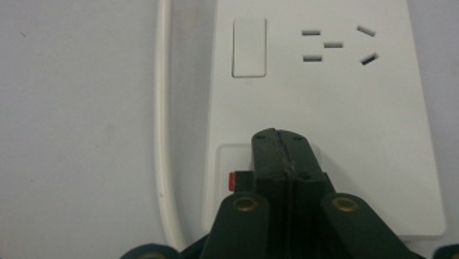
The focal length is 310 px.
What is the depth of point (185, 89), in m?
0.150
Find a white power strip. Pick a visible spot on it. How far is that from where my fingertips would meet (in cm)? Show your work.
Where the fingertips would meet: at (273, 155), depth: about 11.2 cm
White power strip: at (316, 72), depth: about 12.3 cm
Forward = object depth - fingertip depth = 12.3 - 11.2 = 1.1 cm
Right of the fingertips: about 1.8 cm
Down from the fingertips: about -3.3 cm
Distance = sqrt(forward^2 + right^2 + down^2) = sqrt(1.1^2 + 1.8^2 + (-3.3)^2) = 3.9 cm
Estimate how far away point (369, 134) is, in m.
0.114
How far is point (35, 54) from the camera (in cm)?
16.3
